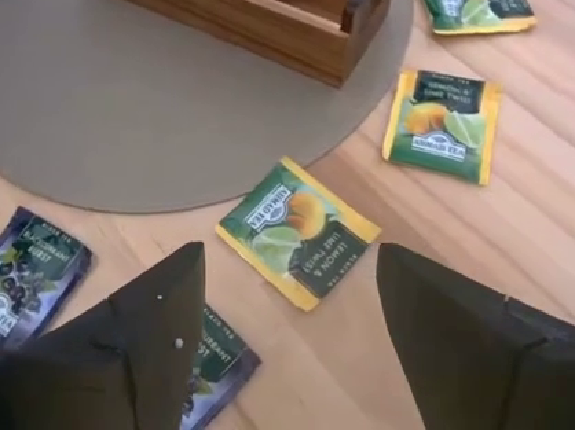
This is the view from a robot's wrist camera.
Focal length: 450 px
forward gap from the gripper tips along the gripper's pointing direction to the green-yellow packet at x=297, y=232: 0.143 m
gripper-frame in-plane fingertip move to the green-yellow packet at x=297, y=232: right 0.014 m, down 0.063 m
